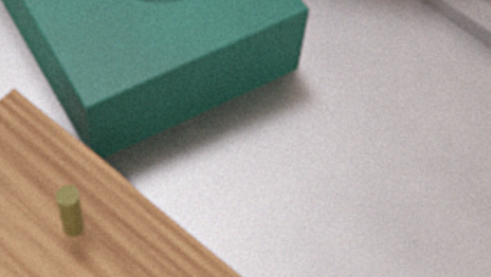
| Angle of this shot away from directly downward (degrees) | 31 deg |
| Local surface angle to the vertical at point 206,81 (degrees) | 0 deg |
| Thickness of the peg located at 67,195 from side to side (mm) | 7 millimeters |
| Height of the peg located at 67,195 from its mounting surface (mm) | 21 millimeters |
